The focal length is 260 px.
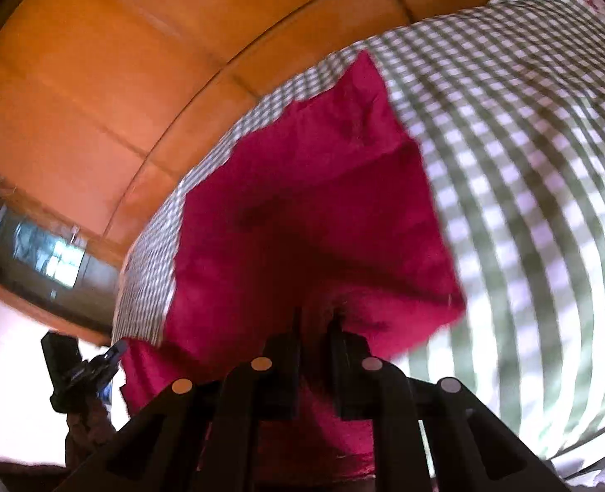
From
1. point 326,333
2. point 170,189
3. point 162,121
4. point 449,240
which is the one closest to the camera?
point 326,333

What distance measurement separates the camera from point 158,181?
782 millimetres

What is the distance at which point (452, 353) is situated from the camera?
5.06 inches

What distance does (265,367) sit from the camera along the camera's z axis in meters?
0.078

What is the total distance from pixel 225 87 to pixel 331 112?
0.394 metres

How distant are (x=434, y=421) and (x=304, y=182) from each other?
0.853 feet

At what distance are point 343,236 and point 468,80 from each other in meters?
0.241

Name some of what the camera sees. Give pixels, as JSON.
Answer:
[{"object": "checked bedcover", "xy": [542, 181]}]

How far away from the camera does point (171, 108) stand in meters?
0.549

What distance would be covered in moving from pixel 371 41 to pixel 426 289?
1.482 ft

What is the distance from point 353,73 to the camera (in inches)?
10.61

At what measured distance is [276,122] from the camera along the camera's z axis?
36.9 centimetres

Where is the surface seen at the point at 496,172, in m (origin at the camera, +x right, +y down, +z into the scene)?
(0.151, -0.059, 0.154)

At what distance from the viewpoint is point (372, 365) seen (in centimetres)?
7.7

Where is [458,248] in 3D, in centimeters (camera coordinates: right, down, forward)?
(10.9, 0.1, 15.6)

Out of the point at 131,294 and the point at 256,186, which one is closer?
the point at 256,186

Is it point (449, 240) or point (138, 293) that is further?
point (138, 293)

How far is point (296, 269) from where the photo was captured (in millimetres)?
250
